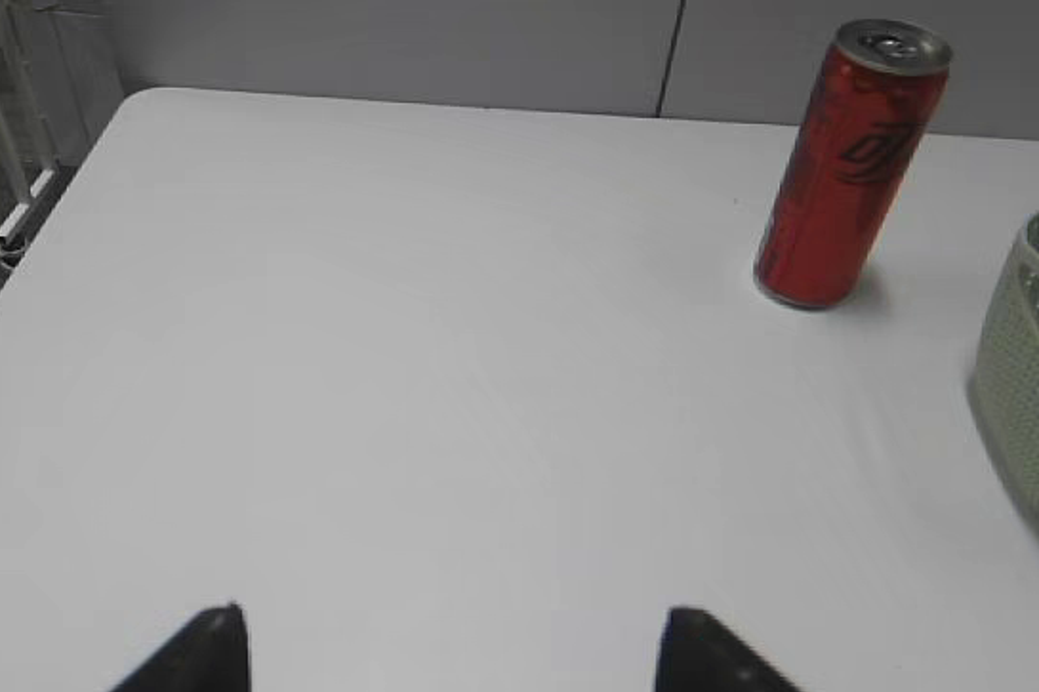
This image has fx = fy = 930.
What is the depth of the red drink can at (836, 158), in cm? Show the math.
Real size ≈ 5.4 cm
Endpoints: (795, 142), (898, 183)
Size in pixels = √((898 - 795)² + (183 - 142)²) = 111 px
Depth = focal length × real size / size in pixels = 930 × 5.4 / 111 = 45.2 cm
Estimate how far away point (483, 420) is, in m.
0.475
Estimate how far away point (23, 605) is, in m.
0.400
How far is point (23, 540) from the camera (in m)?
0.422
